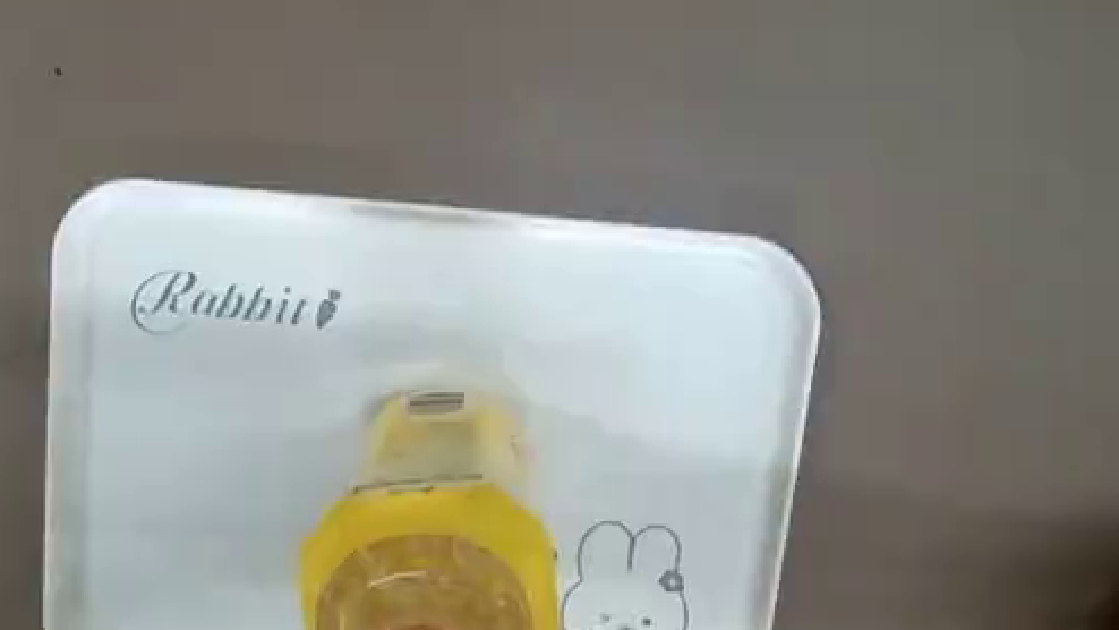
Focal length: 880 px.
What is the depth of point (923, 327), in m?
0.345
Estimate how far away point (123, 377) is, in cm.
36.6
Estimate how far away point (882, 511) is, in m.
0.357
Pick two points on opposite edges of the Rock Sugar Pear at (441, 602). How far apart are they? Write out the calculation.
Real size: about 5.9 cm
Edges: (302, 620), (558, 588)
Size in the image = sqrt((558 - 302)^2 + (620 - 588)^2) = 258 px
